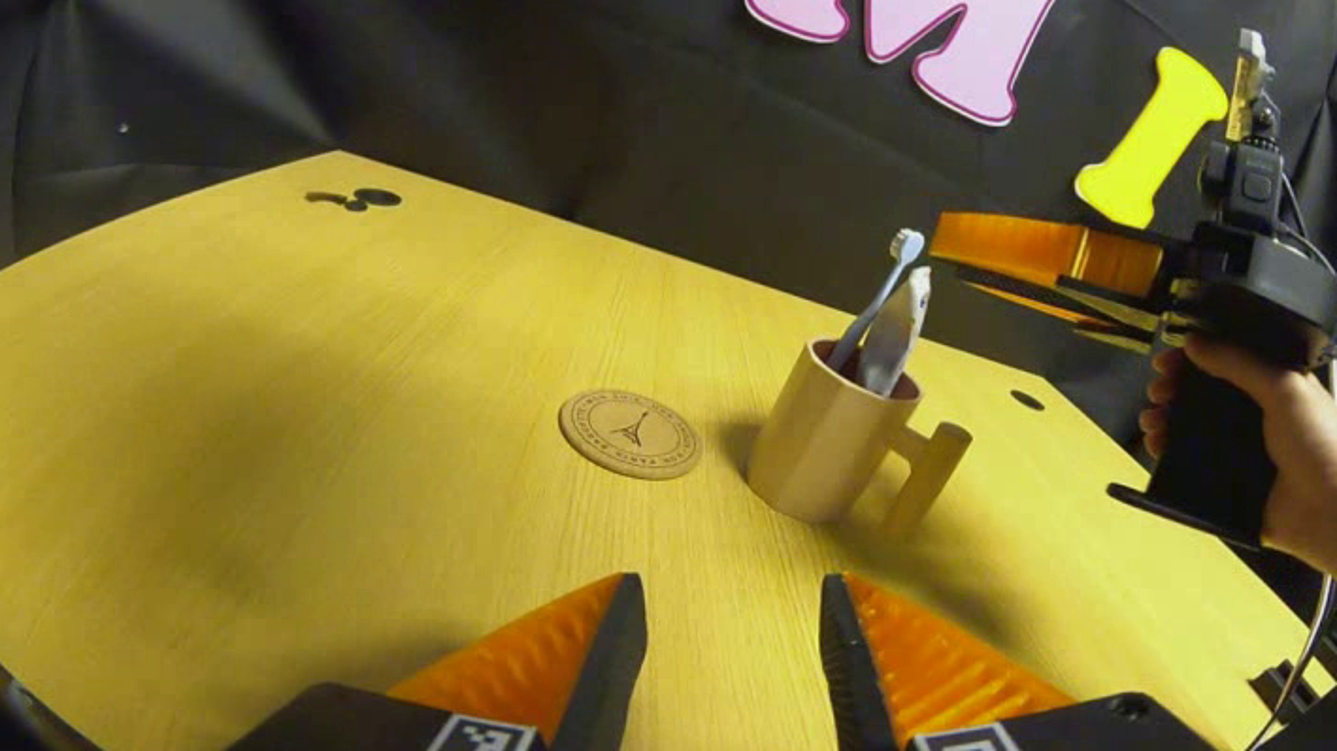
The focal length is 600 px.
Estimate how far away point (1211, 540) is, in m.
0.521
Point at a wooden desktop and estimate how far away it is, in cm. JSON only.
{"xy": [297, 416], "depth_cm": 24.0}
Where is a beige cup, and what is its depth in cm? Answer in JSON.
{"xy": [825, 448], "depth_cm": 33.2}
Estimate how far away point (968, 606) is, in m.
0.302
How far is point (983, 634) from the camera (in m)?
0.278
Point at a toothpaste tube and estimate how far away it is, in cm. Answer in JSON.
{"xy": [896, 336], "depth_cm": 32.8}
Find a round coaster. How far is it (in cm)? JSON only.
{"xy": [630, 434], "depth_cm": 35.5}
